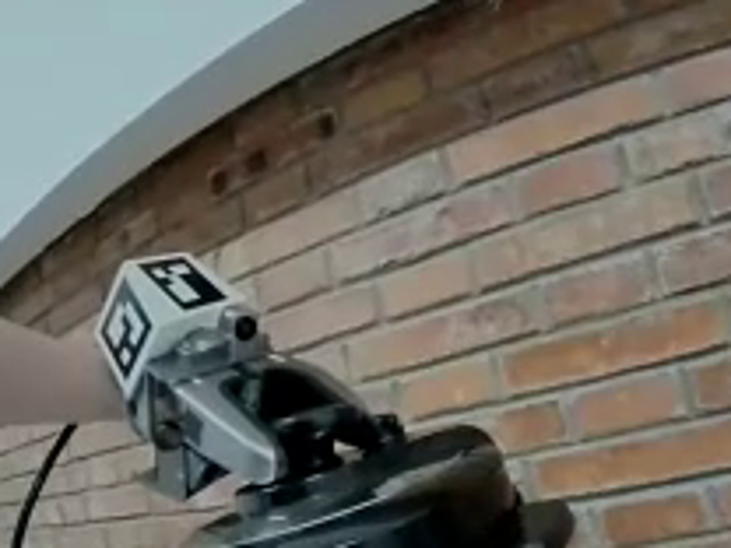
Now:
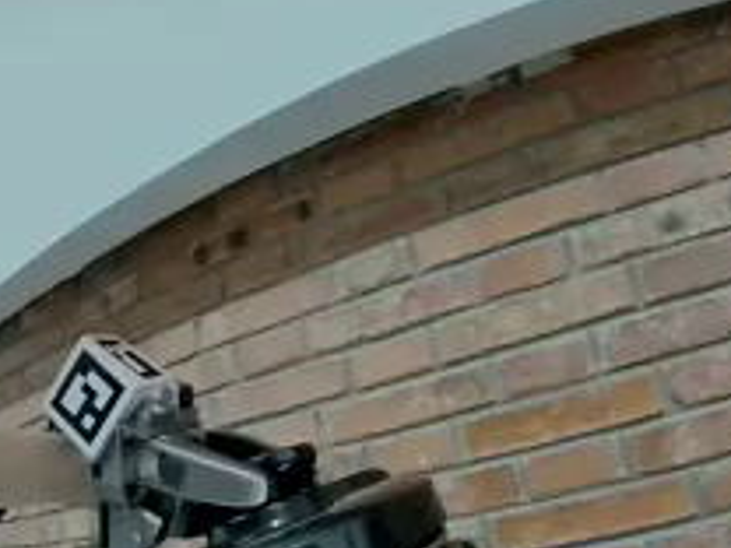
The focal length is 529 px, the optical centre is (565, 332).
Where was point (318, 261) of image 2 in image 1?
[342, 181]
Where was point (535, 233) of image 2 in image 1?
[584, 141]
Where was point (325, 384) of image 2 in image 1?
[352, 315]
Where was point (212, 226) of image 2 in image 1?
[230, 150]
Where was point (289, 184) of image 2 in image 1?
[310, 99]
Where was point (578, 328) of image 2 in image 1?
[633, 247]
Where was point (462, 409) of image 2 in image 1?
[502, 339]
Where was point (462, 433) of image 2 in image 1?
[502, 366]
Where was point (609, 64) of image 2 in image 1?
out of view
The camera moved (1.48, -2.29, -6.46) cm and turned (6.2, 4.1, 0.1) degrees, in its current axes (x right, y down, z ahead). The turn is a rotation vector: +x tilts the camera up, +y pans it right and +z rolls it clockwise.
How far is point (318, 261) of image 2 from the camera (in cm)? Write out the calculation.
Match in image 1: (342, 181)
Lens distortion: too large to triangulate
Estimated depth ~ 65.8 cm
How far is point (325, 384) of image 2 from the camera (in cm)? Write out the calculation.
Match in image 1: (352, 315)
Lens distortion: too large to triangulate
Estimated depth ~ 64.3 cm
